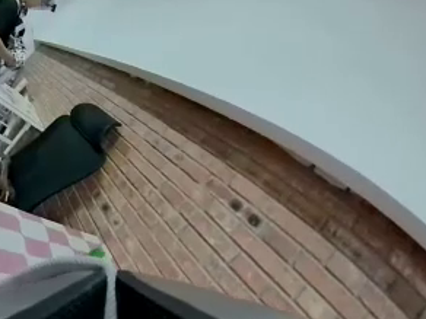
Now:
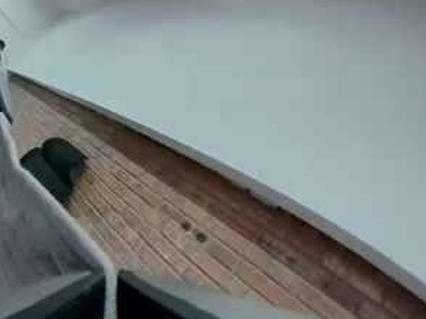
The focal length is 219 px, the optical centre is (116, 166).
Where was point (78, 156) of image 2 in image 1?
[110, 123]
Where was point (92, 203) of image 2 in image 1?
[126, 175]
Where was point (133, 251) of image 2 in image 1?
[172, 231]
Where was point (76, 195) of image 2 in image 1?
[108, 167]
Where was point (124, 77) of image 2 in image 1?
[162, 35]
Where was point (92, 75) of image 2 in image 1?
[125, 35]
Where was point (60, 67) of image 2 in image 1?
[89, 31]
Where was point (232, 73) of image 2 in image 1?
[291, 28]
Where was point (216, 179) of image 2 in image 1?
[273, 152]
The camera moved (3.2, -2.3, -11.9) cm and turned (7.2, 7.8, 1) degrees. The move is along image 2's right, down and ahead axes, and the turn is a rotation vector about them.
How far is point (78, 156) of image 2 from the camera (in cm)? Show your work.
Same point in image 1: (110, 123)
Lens distortion: small
With the camera's turn undone = (110, 123) rotated by (-7.2, -7.8, -1) degrees = (80, 151)
Shift in y = 151 - 156 = -5 px, too small to triangulate
Estimated depth ≈ 115.0 cm
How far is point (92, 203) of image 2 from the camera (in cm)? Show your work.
Same point in image 1: (126, 175)
Lens distortion: small
With the camera's turn undone = (126, 175) rotated by (-7.2, -7.8, -1) degrees = (96, 203)
Shift in x = 96 - 92 = 4 px, too small to triangulate
Estimated depth ≈ 106.9 cm
